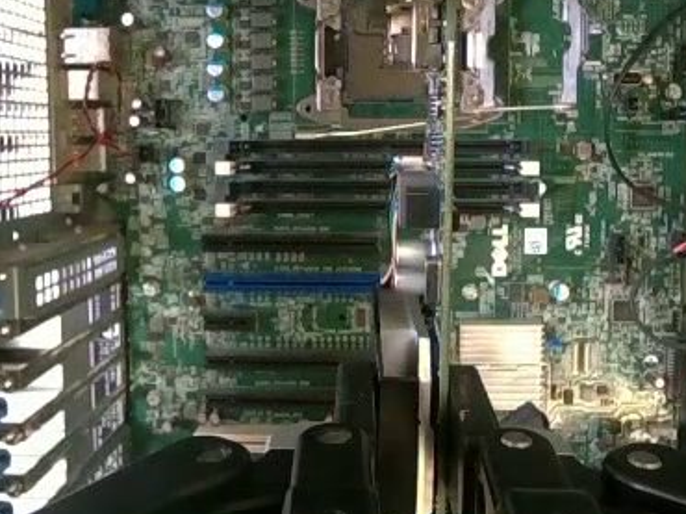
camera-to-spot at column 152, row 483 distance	100 millimeters.
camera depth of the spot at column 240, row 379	388 millimeters.
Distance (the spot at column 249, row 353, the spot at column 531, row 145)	177 millimeters.
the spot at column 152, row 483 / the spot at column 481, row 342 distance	286 millimeters.
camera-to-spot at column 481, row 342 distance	369 millimeters.
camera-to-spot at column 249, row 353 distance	383 millimeters.
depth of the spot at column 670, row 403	373 millimeters.
